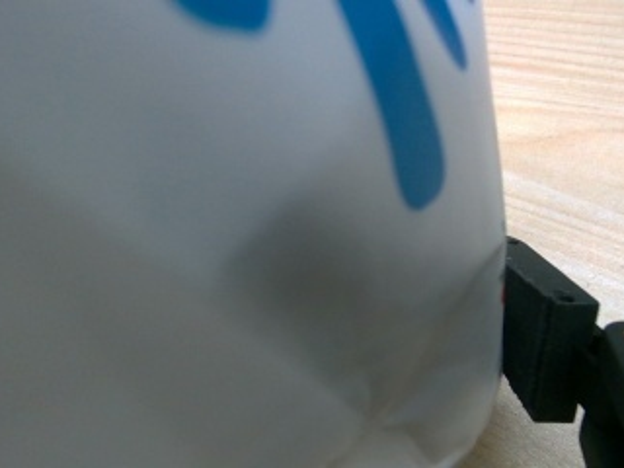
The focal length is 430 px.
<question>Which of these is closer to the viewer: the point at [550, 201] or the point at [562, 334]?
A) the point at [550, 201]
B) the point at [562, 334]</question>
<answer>B)</answer>
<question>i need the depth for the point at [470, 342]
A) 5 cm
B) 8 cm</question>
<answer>B)</answer>
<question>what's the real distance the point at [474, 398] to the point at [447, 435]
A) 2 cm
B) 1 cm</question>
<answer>B)</answer>
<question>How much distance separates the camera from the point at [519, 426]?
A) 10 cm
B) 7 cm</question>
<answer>A)</answer>
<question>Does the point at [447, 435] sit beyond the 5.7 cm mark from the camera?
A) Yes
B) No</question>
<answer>A)</answer>
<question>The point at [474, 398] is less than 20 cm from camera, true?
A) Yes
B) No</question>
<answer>A)</answer>
